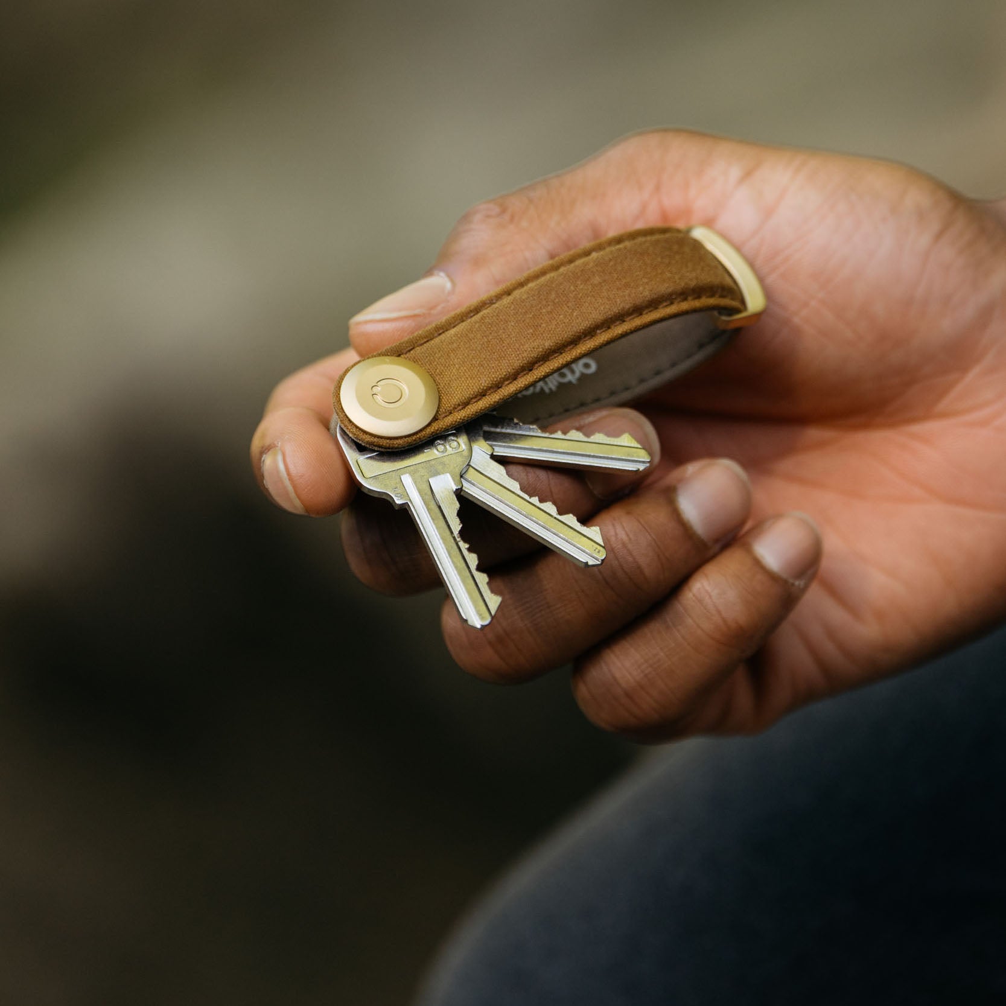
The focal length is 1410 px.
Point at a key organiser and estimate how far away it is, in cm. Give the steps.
Pixel: (534, 380)
Opposite edges: (377, 495), (731, 244)
Size in the image = sqrt((731 - 377)**2 + (495 - 244)**2) = 434 px
Physical size ~ 7.4 cm
Distance = focal length * physical size / size in the image = 1410 * 7.4 / 434 = 24.0 cm
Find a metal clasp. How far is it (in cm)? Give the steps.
Pixel: (737, 274)
Opposite edges: (709, 227), (755, 321)
Size in the image = sqrt((755 - 709)**2 + (321 - 227)**2) = 105 px
Physical size ~ 2.0 cm
Distance = focal length * physical size / size in the image = 1410 * 2.0 / 105 = 26.9 cm
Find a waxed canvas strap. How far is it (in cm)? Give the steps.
Pixel: (562, 327)
Opposite edges: (336, 414), (719, 264)
Size in the image = sqrt((719 - 336)**2 + (414 - 264)**2) = 411 px
Physical size ~ 7.2 cm
Distance = focal length * physical size / size in the image = 1410 * 7.2 / 411 = 24.7 cm
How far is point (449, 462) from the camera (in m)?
0.237
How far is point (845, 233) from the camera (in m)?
0.304
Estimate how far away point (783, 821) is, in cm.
30.9
